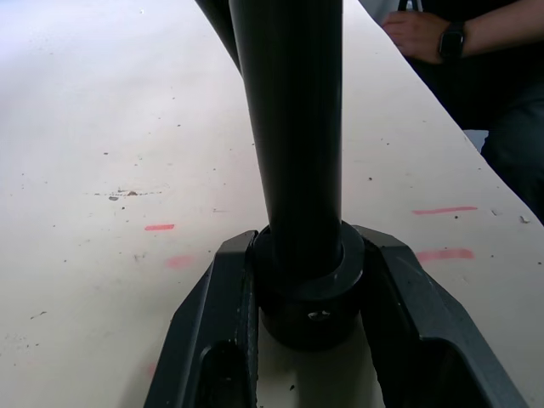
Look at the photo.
Report the point-to-point distance between the spot at 206,234 and the spot at 282,325. Use centimetres. Just the number.
4.9
The spot at 158,313 and the spot at 234,218: distance (centimetres)? Just the number.
4.2
How far is the spot at 282,325 from me, looking through this camera (centimetres)? Just the number.
8.0
How far is the spot at 234,218 from where the picture was taken (centimetres)? Just the number.
12.2
Please report the distance between the lens and the spot at 206,234. Use centimetres. Just the number.
11.8
